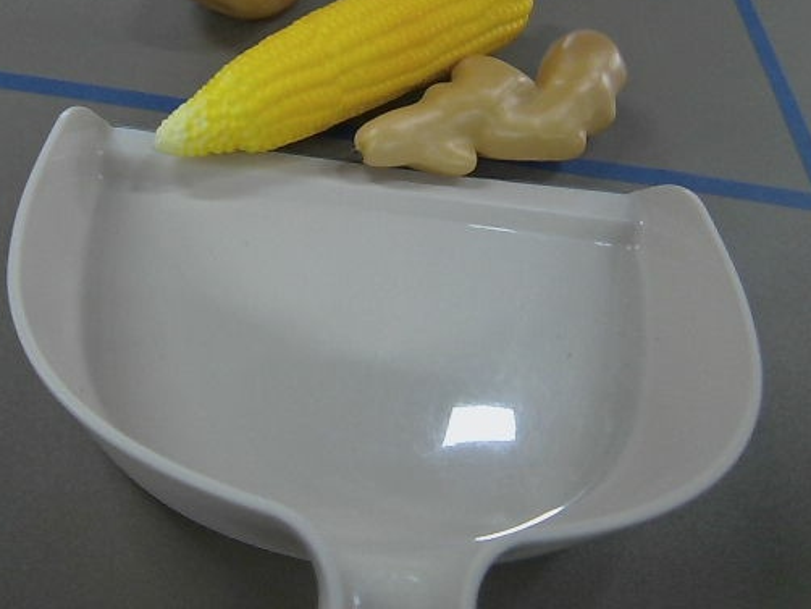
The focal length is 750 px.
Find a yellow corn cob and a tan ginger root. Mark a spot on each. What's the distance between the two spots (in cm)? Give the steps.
Yellow corn cob: pixel (391, 36), depth ≈ 29.3 cm
Tan ginger root: pixel (488, 112), depth ≈ 29.7 cm
Difference in the image plane ≈ 4.8 cm
Depth difference = 29.7 − 29.3 = 0.4 cm
Total distance = √(difference in the image plane² + depth difference²) = √(4.8² + 0.4²) = 4.8 cm
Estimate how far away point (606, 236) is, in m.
0.296
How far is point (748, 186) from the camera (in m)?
0.325
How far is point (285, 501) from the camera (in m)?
0.223
